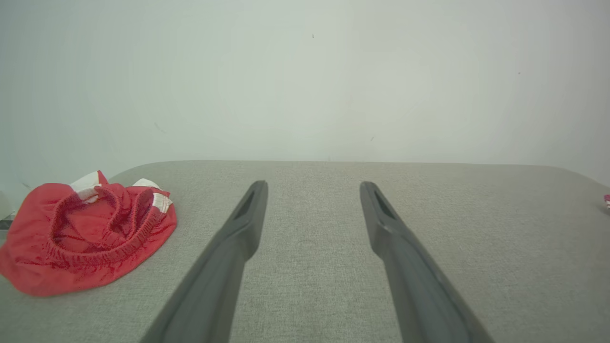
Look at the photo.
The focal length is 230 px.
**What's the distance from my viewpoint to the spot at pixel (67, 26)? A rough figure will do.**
49 centimeters.

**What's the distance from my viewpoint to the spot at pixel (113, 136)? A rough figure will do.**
60 centimeters.

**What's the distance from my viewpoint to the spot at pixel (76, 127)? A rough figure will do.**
58 centimeters.

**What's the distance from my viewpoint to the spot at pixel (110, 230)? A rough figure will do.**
23 centimeters.

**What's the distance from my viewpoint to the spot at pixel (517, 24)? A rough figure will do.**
54 centimeters.

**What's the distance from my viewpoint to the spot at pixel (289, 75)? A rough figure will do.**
56 centimeters.

